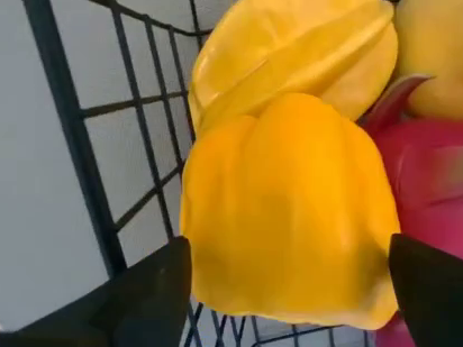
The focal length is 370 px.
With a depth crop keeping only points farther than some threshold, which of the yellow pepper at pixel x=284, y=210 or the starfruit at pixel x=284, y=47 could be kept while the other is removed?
the starfruit

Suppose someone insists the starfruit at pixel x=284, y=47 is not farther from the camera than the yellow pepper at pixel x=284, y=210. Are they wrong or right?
wrong

